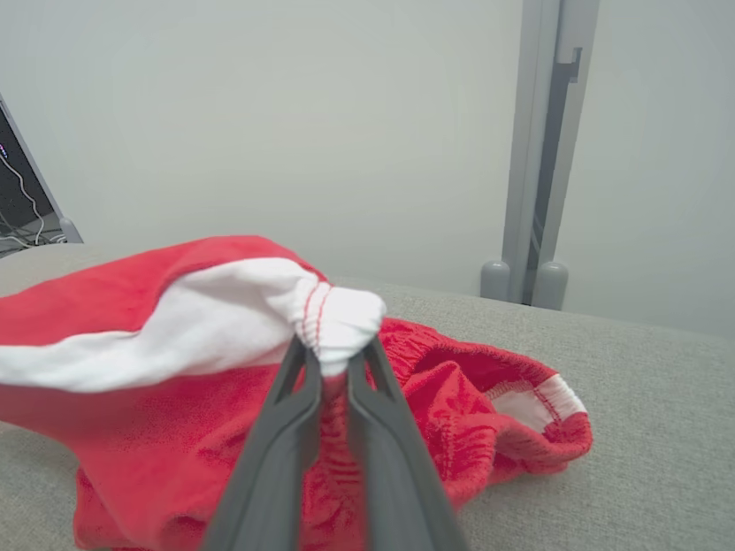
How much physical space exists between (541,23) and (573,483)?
467mm

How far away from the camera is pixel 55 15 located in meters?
0.689

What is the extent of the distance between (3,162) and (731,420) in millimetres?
2029

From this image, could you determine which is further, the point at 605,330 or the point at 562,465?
the point at 605,330

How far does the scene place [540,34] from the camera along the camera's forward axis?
493 millimetres

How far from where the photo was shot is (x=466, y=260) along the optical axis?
67.1 centimetres

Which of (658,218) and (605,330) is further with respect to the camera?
(658,218)

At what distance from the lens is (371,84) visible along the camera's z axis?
58.3 cm

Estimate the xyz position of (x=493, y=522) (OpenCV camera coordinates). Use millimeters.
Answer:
(58, 114, 201)

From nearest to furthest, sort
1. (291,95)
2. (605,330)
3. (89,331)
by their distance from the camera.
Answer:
(89,331) < (605,330) < (291,95)

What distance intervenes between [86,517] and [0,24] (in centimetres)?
97.0

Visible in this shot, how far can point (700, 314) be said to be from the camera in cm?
58.9

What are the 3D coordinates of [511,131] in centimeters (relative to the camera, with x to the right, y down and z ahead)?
(17.3, -17.5, 55.5)

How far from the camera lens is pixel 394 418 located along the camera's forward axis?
72 millimetres

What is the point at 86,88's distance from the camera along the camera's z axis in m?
0.755

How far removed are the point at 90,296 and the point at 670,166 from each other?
0.591 metres

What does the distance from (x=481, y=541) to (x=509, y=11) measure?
511mm

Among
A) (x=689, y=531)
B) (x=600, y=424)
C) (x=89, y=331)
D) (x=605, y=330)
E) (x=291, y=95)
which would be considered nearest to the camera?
(x=89, y=331)

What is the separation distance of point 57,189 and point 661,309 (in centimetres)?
117.9

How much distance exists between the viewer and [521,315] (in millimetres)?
351

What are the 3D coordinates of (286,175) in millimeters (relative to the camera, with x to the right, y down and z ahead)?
(-134, -162, 704)

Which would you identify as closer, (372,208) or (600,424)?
(600,424)

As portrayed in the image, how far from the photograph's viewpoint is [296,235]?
76.0 cm
